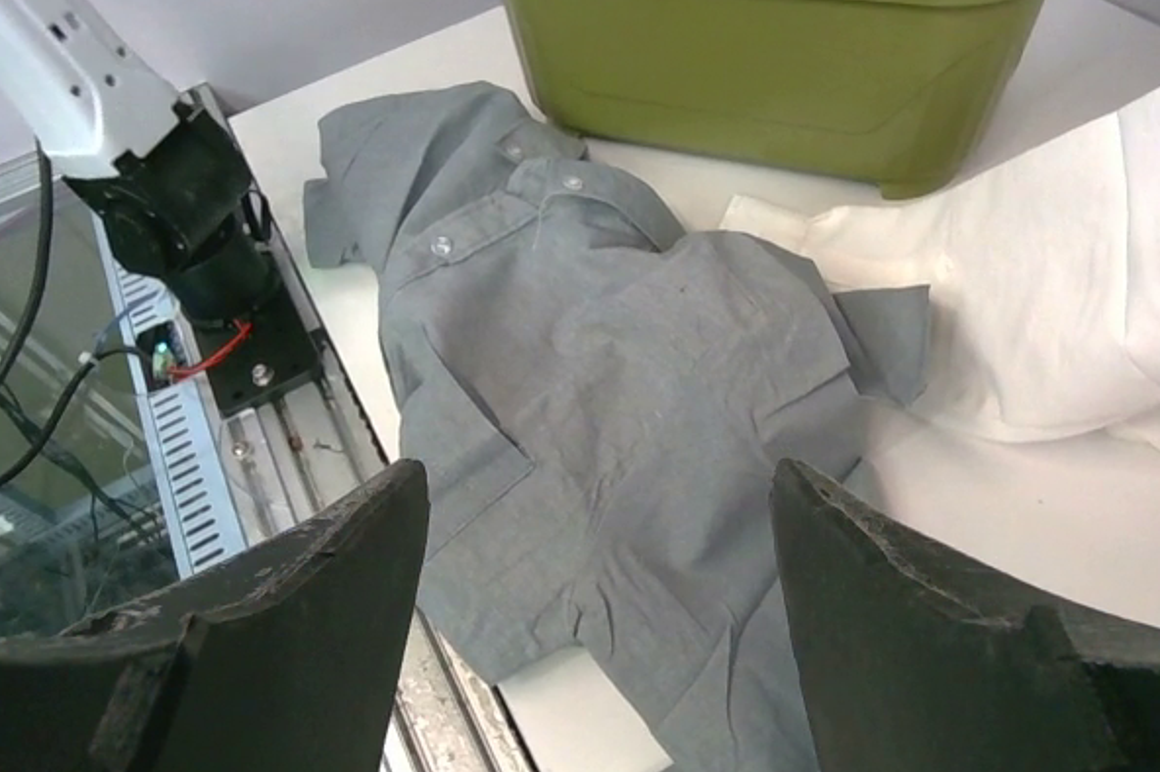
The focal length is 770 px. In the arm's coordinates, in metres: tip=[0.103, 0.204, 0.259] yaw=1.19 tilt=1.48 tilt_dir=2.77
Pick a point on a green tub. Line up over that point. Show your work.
Green tub: at (865, 77)
Going straight down, the gripper lands at: (663, 713)
Error right in the picture ≈ 0.141 m
Error up in the picture ≈ 0.342 m
Picture right, in the arm's axes = (cos(yaw), sin(yaw)) = (cos(1.19), sin(1.19)) = (0.372, 0.928)
Picture up, in the arm's axes = (-sin(yaw), cos(yaw)) = (-0.928, 0.372)
Move = error right * picture right + error up * picture up = 0.141 * (0.372, 0.928) + 0.342 * (-0.928, 0.372) = (-0.265, 0.258) m
Target = tip + move = (0.103, 0.204) + (-0.265, 0.258) = (-0.162, 0.462) m
Length of the move = sqrt((-0.265)^2 + 0.258^2) = 0.370 m
Lined up already (within 0.02 m)? 0.370 >= 0.02, so no
